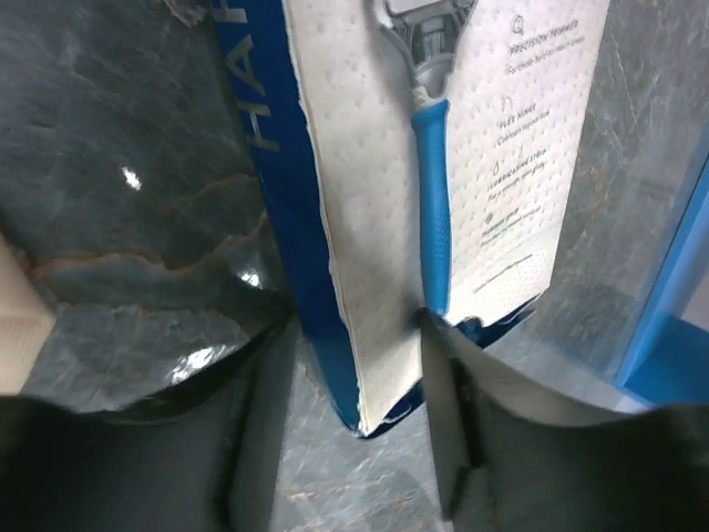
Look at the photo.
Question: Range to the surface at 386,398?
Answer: 6.0 in.

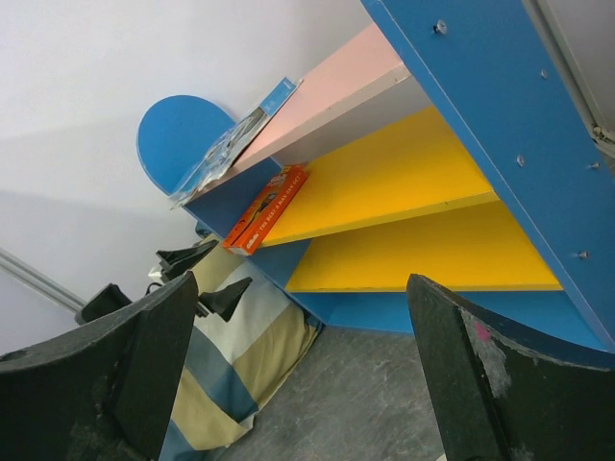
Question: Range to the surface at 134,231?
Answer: 35.4 in.

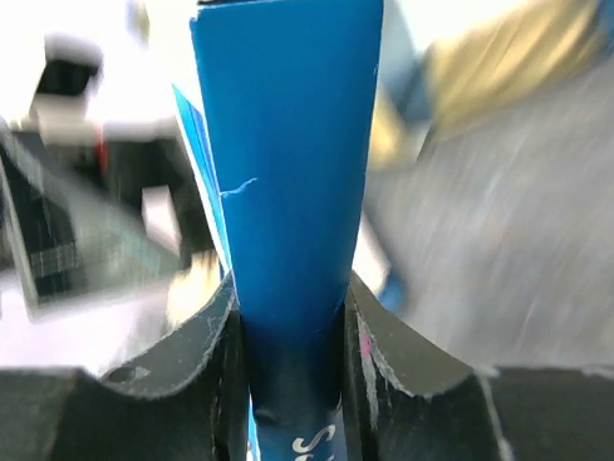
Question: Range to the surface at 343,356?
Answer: 4.7 in.

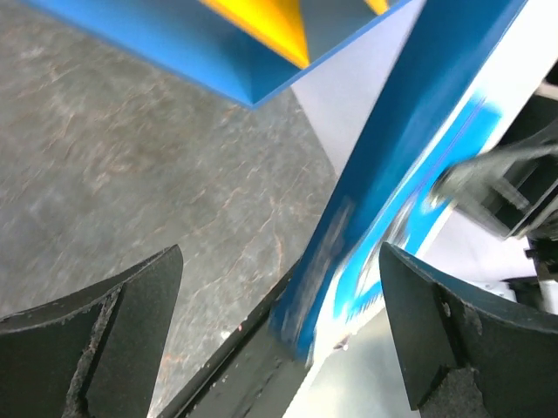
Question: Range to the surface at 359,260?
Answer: 6.7 in.

